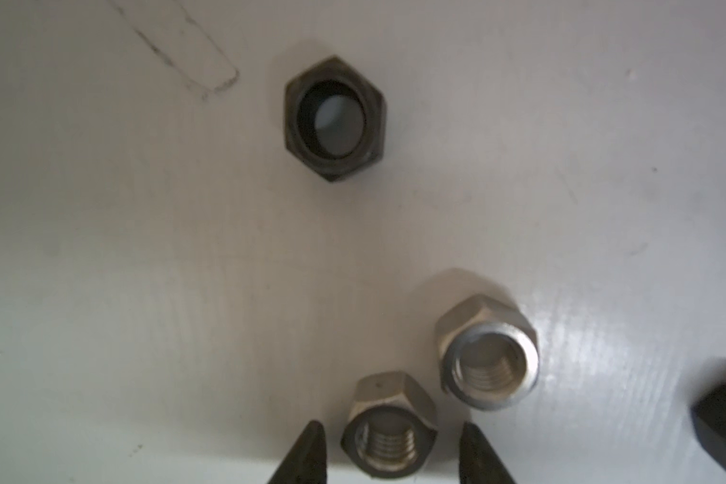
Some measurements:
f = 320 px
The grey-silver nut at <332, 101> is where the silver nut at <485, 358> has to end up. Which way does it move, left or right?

left

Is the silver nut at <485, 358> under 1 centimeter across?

no

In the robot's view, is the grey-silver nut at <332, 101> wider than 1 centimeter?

yes

